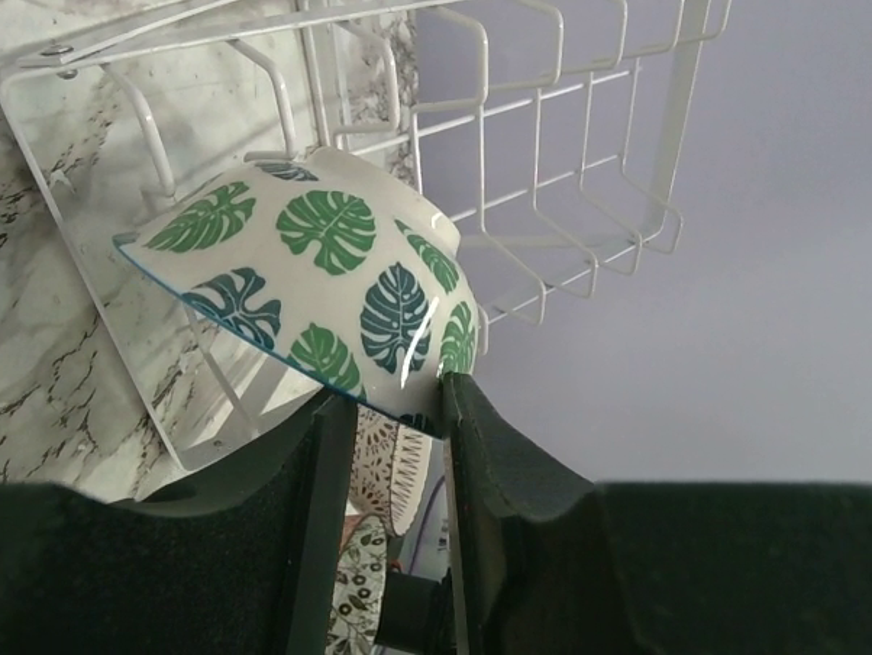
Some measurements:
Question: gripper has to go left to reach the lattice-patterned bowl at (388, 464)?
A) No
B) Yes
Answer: B

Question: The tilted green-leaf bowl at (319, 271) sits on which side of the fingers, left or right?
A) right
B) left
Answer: B

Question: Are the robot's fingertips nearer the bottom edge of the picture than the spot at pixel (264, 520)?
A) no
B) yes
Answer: A

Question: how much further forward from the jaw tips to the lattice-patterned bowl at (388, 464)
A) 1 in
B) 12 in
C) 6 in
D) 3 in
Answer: D

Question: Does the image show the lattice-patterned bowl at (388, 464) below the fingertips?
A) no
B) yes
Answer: B

